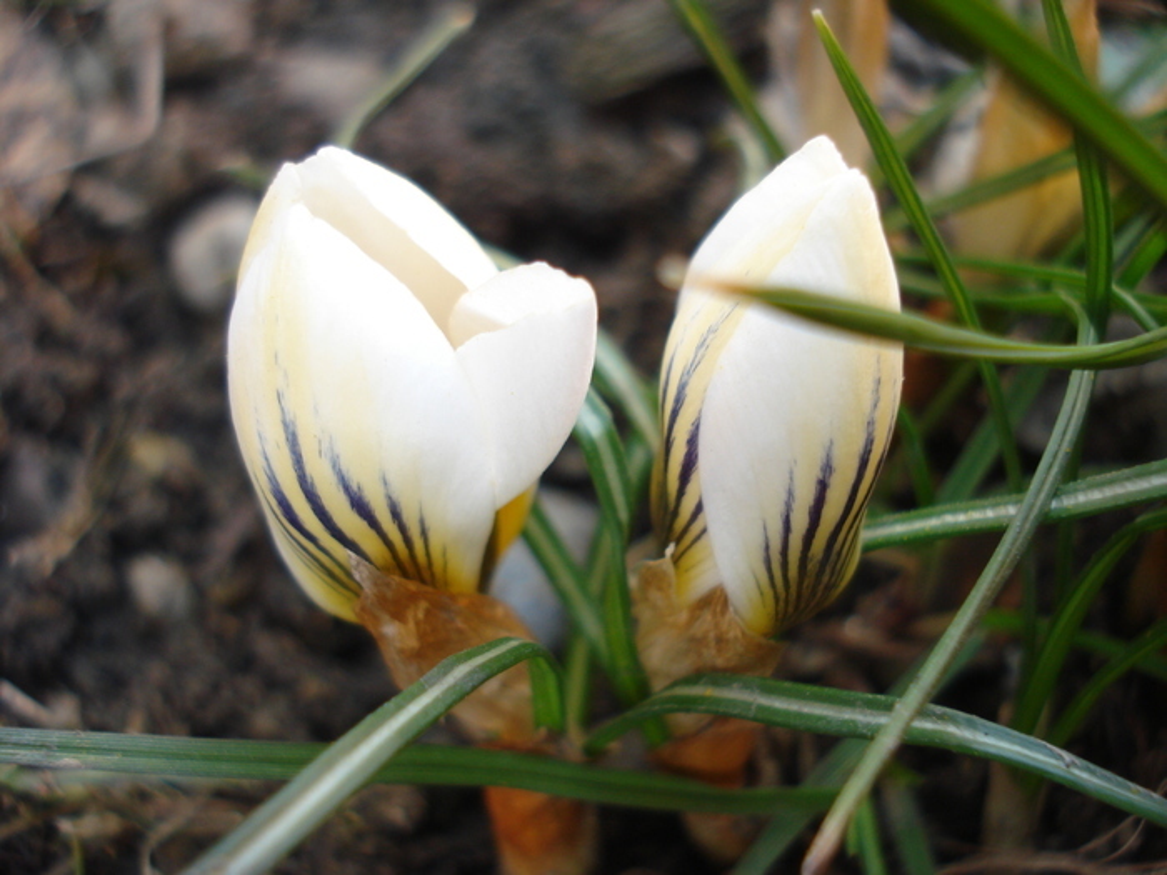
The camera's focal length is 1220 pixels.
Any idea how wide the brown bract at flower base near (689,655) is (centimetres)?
0.9 cm.
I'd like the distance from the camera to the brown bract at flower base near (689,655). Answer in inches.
3.5 in.
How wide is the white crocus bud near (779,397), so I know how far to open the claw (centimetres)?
1.4 cm.
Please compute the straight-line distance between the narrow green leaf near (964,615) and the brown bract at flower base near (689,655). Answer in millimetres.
22 mm.
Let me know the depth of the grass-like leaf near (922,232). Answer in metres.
0.086 m.
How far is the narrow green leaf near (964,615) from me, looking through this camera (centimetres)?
7.3 cm.
